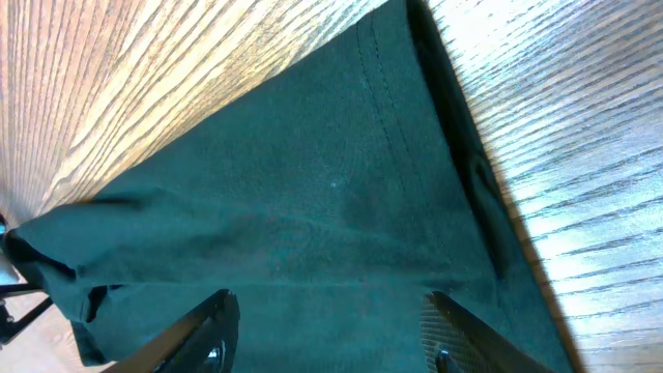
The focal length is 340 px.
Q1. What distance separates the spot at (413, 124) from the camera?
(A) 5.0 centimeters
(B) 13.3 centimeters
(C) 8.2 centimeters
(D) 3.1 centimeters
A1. B

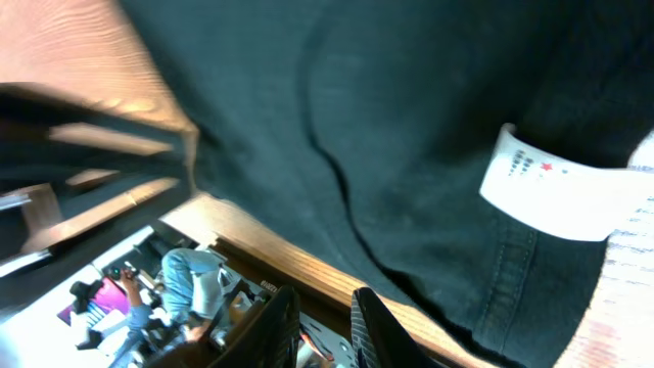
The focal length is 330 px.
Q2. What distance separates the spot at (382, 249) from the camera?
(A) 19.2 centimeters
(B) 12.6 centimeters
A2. A

